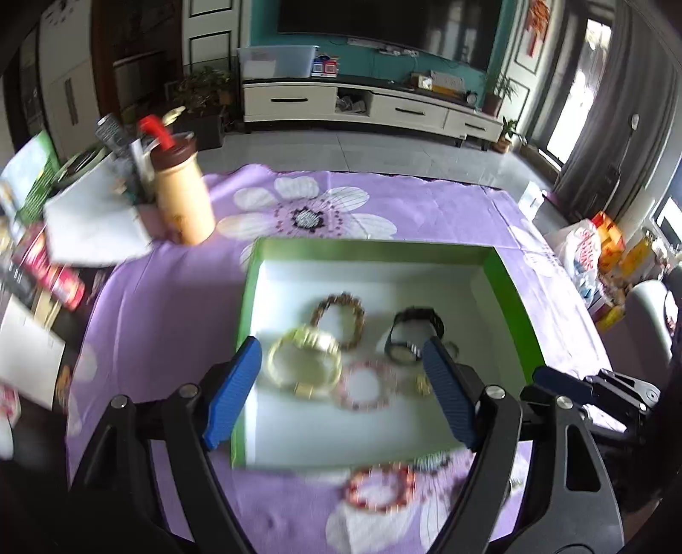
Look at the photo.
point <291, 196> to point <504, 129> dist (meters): 2.49
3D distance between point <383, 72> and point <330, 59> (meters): 0.48
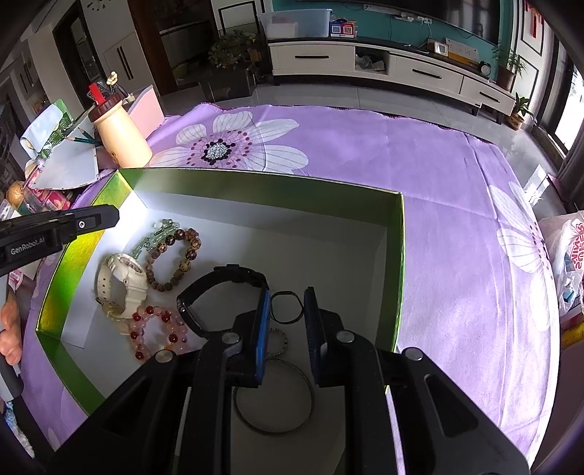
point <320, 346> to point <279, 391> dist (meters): 0.09
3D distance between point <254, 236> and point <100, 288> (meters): 0.18
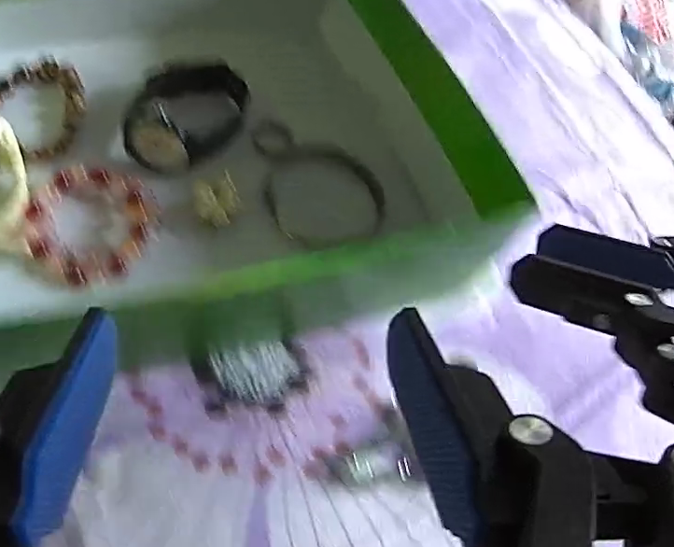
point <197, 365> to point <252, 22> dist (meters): 0.22
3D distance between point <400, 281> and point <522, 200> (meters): 0.06
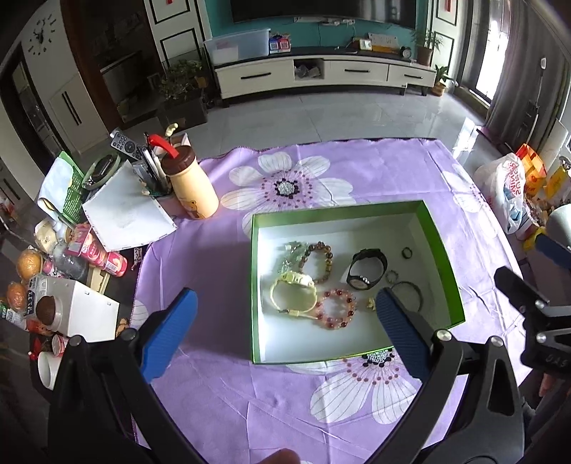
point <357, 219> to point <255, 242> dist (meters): 0.16
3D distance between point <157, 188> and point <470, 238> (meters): 0.65
